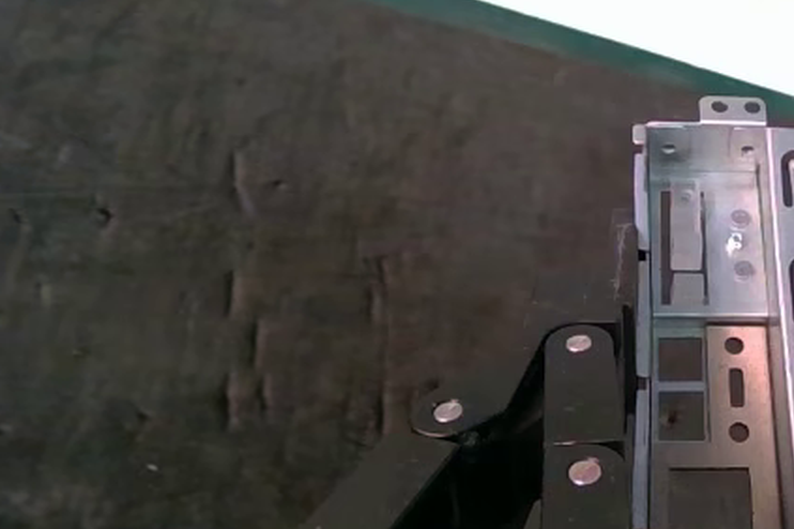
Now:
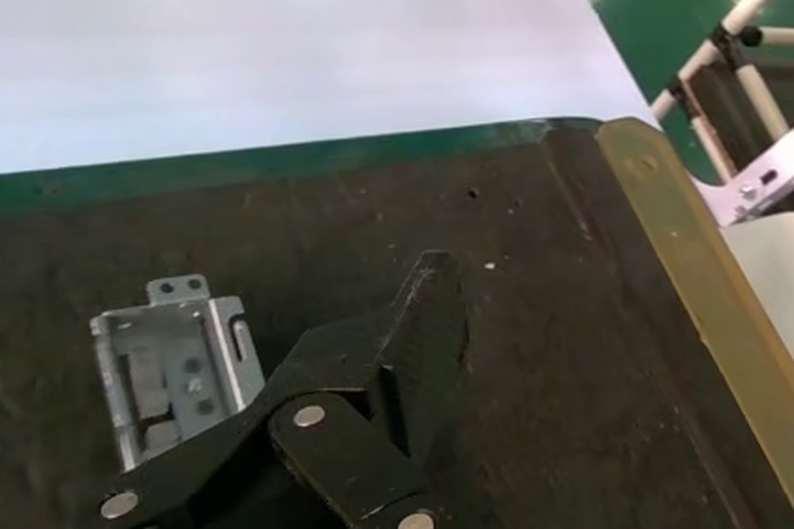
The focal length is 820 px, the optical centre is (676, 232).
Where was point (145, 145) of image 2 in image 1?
hidden
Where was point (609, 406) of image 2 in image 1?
out of view
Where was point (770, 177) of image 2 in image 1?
out of view
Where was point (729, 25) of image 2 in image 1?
out of view
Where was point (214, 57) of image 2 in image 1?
out of view
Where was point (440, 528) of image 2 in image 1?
on the gripper
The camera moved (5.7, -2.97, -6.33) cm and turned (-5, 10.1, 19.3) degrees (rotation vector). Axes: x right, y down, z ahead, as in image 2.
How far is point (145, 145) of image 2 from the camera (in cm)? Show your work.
In image 1: hidden, so can't triangulate
Depth: about 37.2 cm
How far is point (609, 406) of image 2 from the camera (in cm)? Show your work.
In image 1: out of view, so can't triangulate
Depth: about 29.5 cm
